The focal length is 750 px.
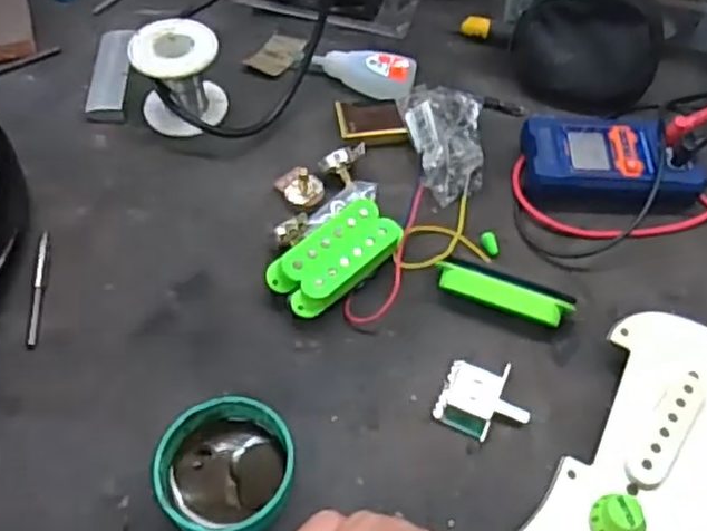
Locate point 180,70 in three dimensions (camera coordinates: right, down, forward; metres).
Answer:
(-0.107, -0.121, 0.468)

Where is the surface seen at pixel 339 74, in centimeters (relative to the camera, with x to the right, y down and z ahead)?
(-1.0, -13.5, 52.3)

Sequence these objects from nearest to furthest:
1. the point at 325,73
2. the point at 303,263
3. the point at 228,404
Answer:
the point at 228,404, the point at 303,263, the point at 325,73

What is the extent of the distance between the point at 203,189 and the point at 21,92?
0.158 meters

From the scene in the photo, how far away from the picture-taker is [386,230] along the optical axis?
434mm

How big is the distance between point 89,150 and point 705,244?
0.397 metres

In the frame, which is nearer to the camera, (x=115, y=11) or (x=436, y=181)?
(x=436, y=181)

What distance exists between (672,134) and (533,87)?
0.347ft

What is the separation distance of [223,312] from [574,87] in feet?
0.933

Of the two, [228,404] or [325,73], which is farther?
[325,73]

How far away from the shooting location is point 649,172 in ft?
1.507

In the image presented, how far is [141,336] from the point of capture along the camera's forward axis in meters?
0.417

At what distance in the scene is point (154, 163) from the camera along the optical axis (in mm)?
489

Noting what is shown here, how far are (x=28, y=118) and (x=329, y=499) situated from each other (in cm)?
32.1

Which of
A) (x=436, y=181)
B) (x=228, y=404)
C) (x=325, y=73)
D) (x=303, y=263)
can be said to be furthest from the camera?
(x=325, y=73)

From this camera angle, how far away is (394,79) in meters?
0.511

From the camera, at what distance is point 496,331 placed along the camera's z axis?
421 mm

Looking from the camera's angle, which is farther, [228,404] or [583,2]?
[583,2]

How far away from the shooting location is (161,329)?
0.421 meters

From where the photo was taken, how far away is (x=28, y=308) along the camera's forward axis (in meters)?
0.424

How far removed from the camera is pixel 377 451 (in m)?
0.386

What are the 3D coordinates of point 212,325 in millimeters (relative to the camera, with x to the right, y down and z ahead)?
(-77, 32, 424)

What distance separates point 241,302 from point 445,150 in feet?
0.505
